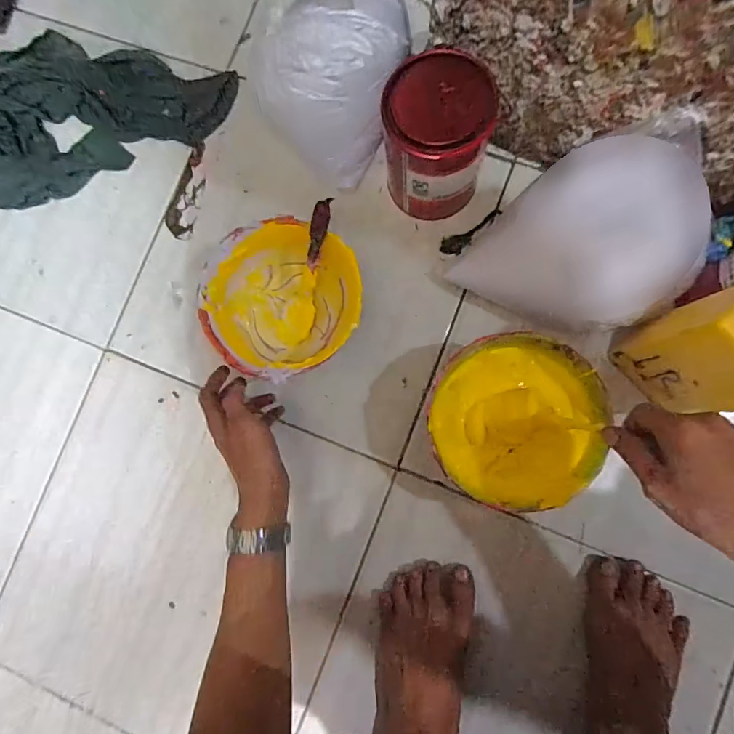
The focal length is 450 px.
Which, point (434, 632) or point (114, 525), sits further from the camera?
point (114, 525)

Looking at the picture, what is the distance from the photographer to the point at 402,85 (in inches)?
16.70

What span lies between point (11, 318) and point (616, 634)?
31.86 inches

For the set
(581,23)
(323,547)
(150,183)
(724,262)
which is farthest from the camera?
(150,183)

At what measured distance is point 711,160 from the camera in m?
0.421

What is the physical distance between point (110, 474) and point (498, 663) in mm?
502

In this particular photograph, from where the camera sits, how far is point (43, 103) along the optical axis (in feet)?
2.009

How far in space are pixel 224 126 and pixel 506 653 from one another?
725 mm

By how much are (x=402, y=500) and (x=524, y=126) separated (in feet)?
1.442

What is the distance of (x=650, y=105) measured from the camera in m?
0.386

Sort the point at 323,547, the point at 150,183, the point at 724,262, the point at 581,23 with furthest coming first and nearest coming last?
1. the point at 150,183
2. the point at 323,547
3. the point at 724,262
4. the point at 581,23

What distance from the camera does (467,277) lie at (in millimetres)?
534

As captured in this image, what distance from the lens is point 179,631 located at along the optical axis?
1.750 ft

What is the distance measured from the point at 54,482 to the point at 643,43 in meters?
0.759

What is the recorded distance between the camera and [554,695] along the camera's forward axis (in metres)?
0.482

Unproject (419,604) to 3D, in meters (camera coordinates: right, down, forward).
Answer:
(0.056, 0.253, 0.479)

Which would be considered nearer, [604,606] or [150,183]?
[604,606]

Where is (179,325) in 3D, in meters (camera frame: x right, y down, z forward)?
(-0.238, -0.053, 0.569)

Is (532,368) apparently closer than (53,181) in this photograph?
Yes

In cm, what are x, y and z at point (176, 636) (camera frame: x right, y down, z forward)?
(-22.6, 32.1, 53.5)

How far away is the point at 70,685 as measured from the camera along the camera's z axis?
548 millimetres

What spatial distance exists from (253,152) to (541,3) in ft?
1.210

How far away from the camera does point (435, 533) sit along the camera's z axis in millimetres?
515
